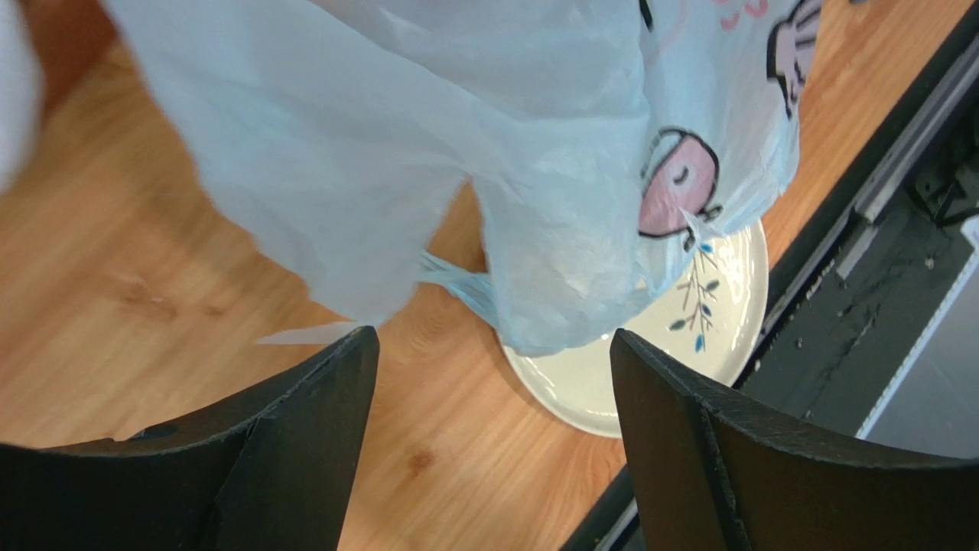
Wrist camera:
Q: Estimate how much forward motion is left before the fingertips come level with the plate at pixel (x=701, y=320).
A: about 0.120 m
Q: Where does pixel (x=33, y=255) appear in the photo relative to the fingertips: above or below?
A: above
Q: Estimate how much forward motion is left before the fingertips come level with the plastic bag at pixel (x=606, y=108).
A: about 0.081 m
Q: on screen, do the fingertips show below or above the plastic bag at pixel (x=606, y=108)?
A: below
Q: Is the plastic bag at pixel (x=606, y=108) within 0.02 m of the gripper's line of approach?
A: no
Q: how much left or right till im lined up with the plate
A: right: 0.143 m
